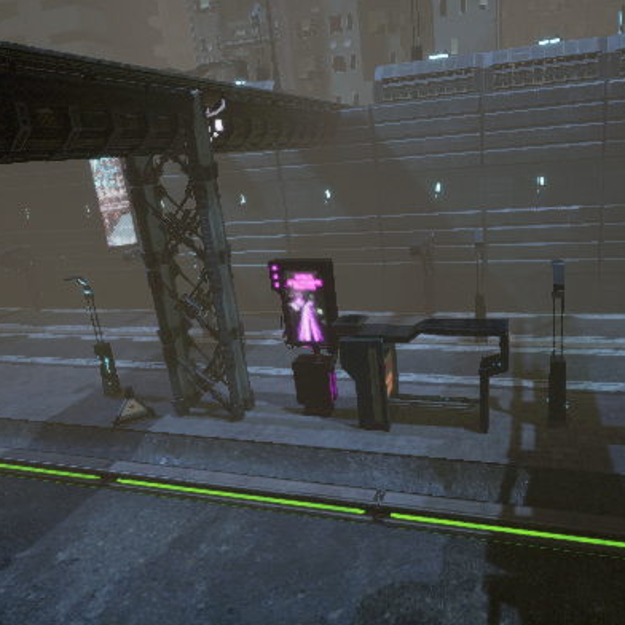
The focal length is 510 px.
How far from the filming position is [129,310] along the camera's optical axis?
38.7 meters

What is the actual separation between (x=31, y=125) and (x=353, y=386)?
14.8 m

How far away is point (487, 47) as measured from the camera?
36.4 m

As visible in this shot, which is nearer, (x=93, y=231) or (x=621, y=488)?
(x=621, y=488)

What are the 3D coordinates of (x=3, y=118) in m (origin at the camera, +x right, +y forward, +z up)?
(-6.22, 11.17, 4.00)

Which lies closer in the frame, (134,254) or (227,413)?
(227,413)

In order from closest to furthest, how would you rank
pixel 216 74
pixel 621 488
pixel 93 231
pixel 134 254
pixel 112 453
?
1. pixel 621 488
2. pixel 112 453
3. pixel 134 254
4. pixel 93 231
5. pixel 216 74

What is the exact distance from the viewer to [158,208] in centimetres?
1986

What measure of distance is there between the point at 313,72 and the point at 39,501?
3651 centimetres

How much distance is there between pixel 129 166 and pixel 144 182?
102 centimetres

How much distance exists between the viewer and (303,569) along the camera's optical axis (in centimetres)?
1421

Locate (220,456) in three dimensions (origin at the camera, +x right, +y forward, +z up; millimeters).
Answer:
(-3172, 19227, -5164)

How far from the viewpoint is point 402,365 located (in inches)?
914

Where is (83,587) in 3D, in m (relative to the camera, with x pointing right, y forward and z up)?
(-6.05, 15.01, -7.39)

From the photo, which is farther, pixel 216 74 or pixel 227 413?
pixel 216 74

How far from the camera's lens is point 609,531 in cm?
1261

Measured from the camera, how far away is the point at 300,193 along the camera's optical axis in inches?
1221

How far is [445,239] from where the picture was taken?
28.2m

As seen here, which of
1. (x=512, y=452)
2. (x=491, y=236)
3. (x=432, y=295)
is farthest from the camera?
(x=432, y=295)

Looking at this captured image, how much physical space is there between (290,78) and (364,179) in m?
18.2

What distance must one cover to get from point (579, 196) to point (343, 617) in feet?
73.8

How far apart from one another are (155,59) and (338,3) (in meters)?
27.1

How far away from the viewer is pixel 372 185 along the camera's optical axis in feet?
95.5
